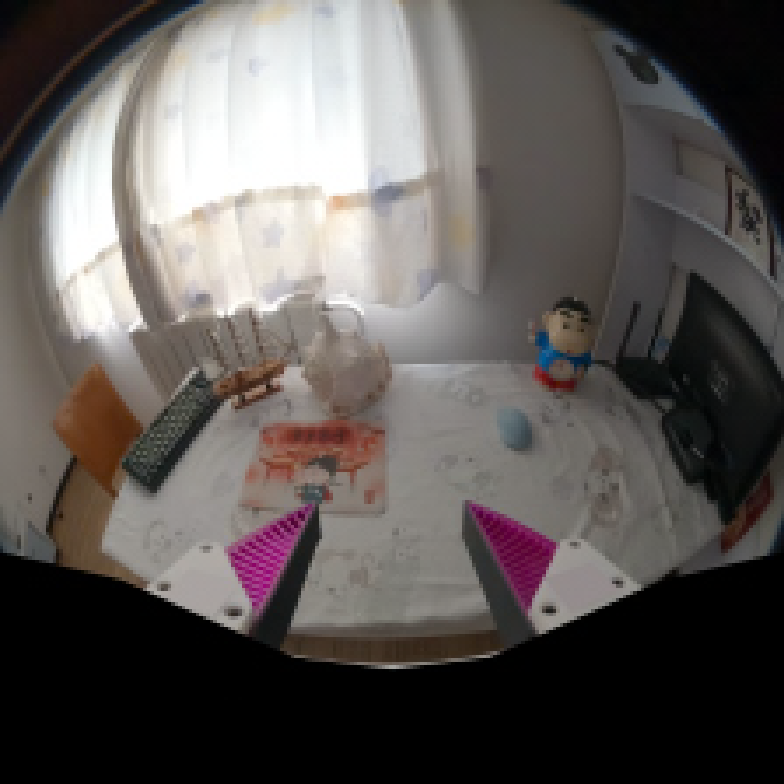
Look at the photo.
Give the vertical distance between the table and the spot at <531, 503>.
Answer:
Approximately 0.0 cm.
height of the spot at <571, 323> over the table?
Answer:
Approximately 18.7 cm.
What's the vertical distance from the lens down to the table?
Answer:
Approximately 45.4 cm.
